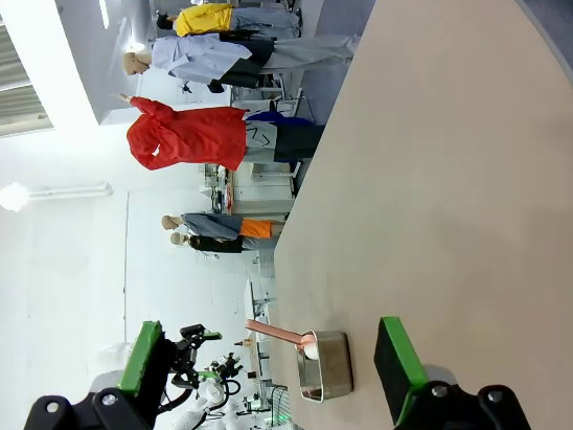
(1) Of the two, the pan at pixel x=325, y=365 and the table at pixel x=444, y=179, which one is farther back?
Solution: the pan
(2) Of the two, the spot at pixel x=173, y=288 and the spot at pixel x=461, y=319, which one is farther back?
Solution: the spot at pixel x=173, y=288
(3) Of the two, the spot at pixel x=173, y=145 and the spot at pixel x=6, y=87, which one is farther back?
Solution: the spot at pixel x=6, y=87
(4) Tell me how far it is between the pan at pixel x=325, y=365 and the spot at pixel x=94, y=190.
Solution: ~5.68 metres
